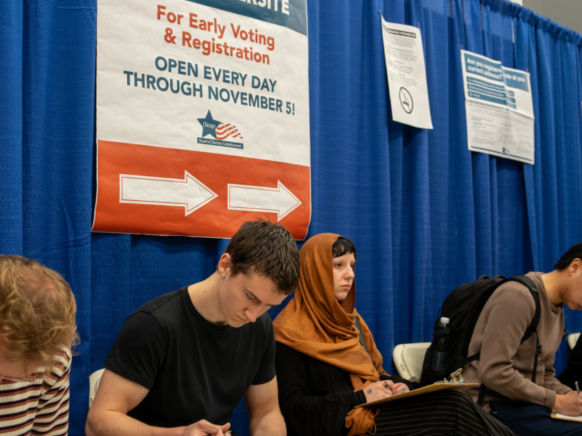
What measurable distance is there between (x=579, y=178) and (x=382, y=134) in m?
2.17

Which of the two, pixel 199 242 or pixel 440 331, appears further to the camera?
pixel 440 331

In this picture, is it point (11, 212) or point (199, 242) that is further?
point (199, 242)

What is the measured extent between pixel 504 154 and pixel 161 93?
8.25ft

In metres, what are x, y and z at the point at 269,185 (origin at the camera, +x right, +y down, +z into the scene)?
(-0.10, -0.15, 2.59)

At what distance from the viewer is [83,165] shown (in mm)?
2037

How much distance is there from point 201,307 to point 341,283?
833 millimetres

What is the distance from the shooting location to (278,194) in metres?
2.62

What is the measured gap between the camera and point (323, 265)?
8.02 ft

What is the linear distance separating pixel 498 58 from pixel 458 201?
113cm

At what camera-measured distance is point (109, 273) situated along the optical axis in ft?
7.02

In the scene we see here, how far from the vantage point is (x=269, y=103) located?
8.57 feet

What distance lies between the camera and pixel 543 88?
14.1 feet

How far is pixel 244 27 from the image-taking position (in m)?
2.56

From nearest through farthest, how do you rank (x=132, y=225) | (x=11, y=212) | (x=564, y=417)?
(x=11, y=212)
(x=132, y=225)
(x=564, y=417)

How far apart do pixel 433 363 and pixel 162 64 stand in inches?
72.9

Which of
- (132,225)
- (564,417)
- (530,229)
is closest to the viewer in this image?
(132,225)

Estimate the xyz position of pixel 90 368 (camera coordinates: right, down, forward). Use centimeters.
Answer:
(-74, 55, 206)

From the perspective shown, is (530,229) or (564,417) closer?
(564,417)

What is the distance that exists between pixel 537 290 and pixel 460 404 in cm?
100

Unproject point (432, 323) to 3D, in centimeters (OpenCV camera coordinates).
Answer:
(80, 60, 335)

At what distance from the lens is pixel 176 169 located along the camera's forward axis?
2.28m

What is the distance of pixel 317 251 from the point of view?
2.48m
